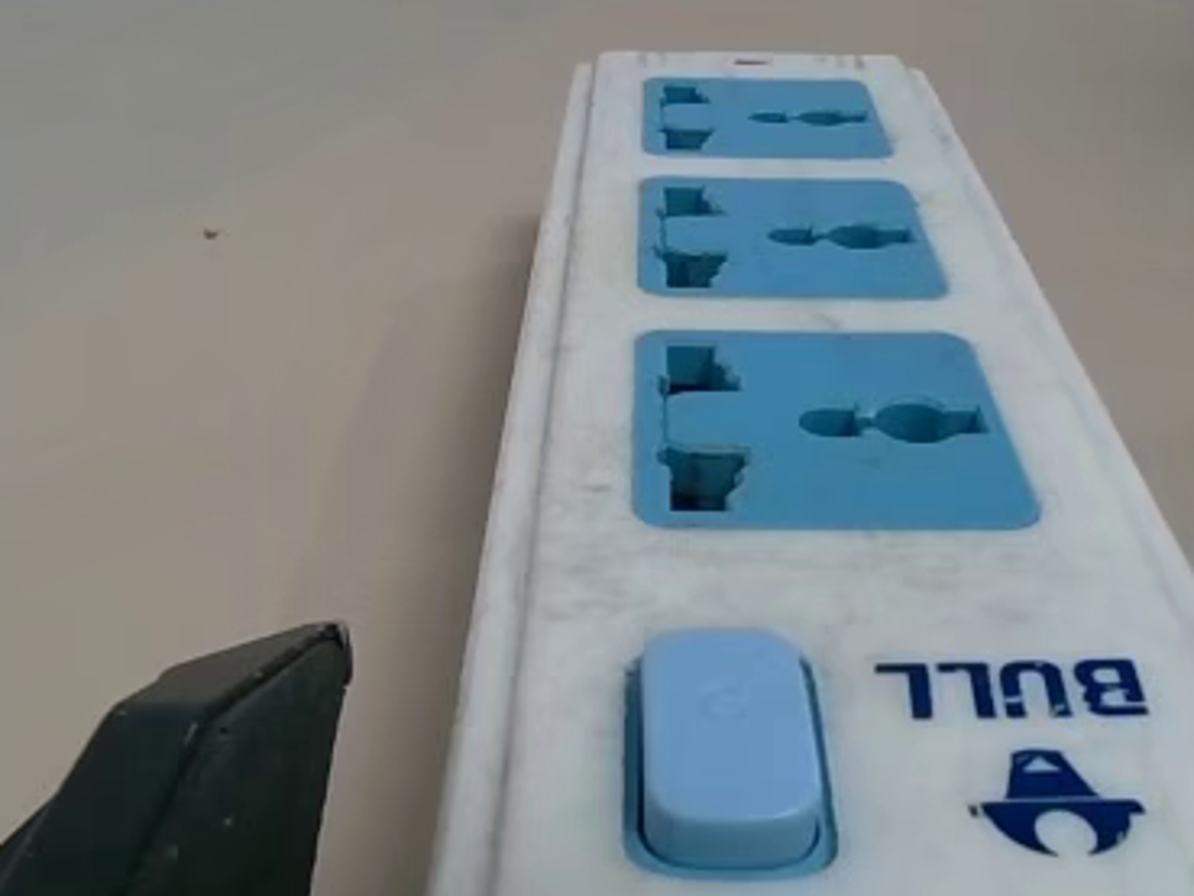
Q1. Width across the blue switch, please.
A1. About 1.1 cm

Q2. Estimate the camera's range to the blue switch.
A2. About 7.6 cm

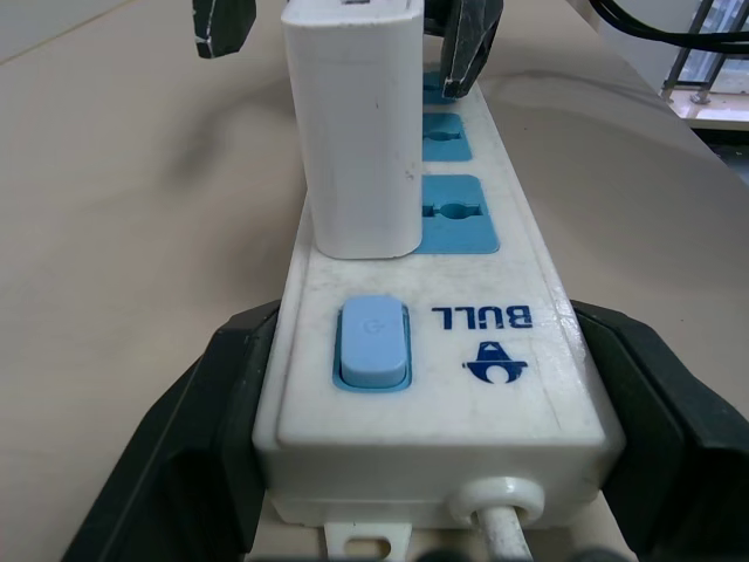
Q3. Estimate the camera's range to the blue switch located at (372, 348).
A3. About 7.5 cm

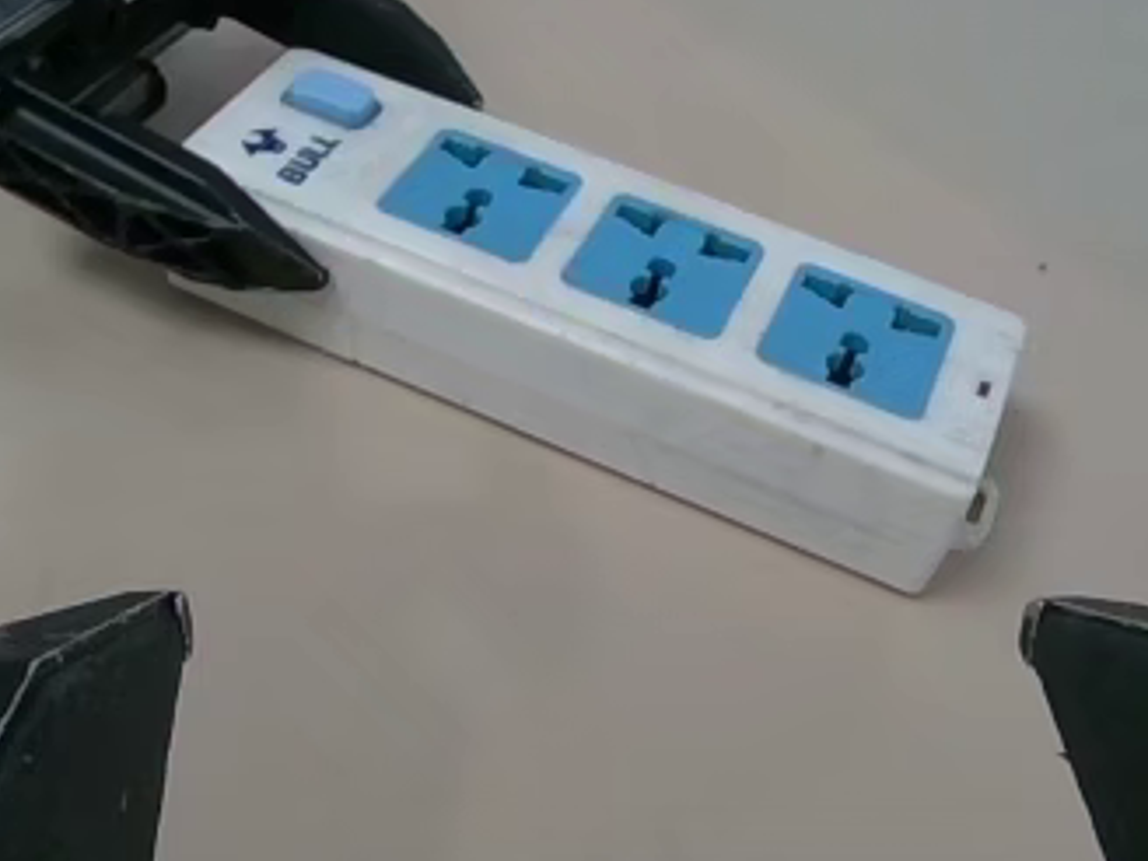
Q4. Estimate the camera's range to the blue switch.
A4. About 30.1 cm

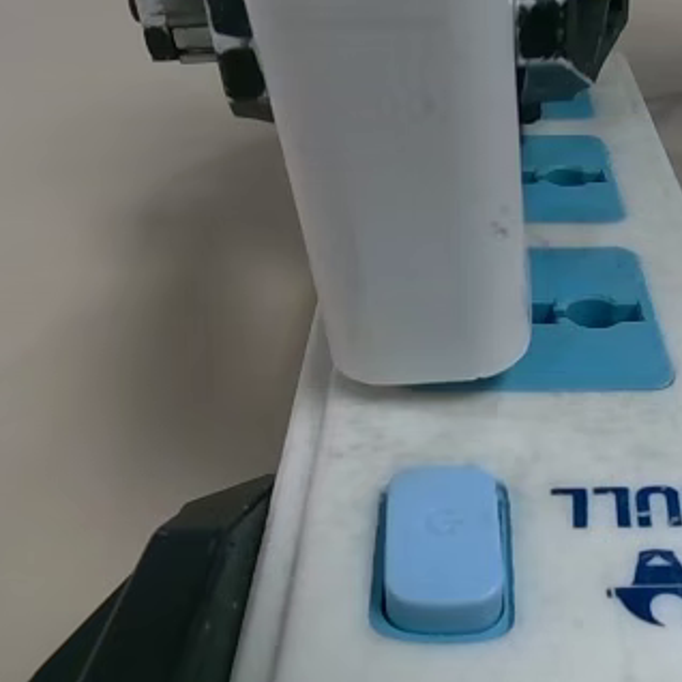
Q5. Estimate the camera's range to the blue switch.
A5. About 7.9 cm

